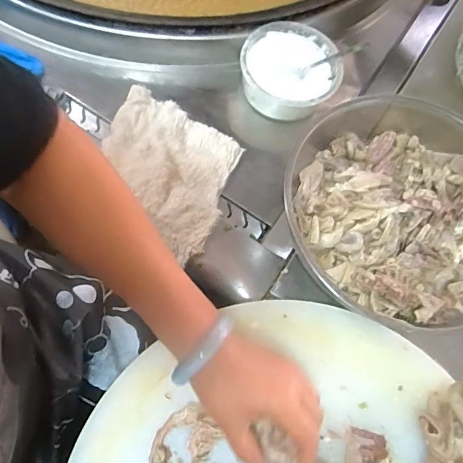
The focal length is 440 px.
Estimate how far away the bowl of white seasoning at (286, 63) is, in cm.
60.6
